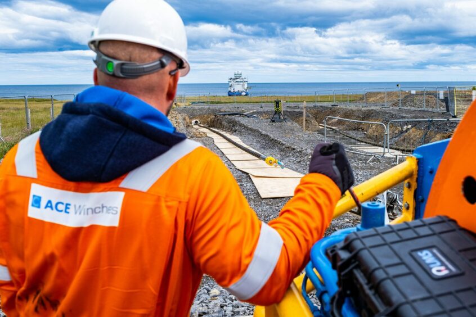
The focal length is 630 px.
Estimate how far from the lens the dark work glove is.
=> Roughly 173 cm
At what distance from the camera does the navy blue hood appear?
=> Roughly 164 cm
What's the distance from my viewpoint to point x=131, y=93?
=> Roughly 169 cm
What is the depth value of point x=183, y=226?
=> Roughly 166 cm
What is the distance between the camera and point x=378, y=262?
=> Roughly 156 cm
